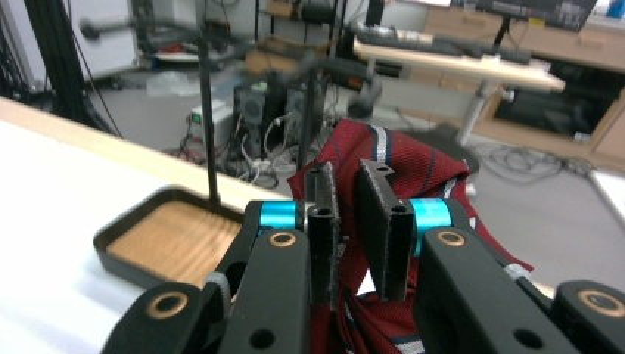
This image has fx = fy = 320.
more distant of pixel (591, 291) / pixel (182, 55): pixel (182, 55)
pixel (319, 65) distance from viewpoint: 203 mm
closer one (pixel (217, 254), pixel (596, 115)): pixel (217, 254)
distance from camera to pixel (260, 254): 62 mm
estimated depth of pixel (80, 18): 1792 mm
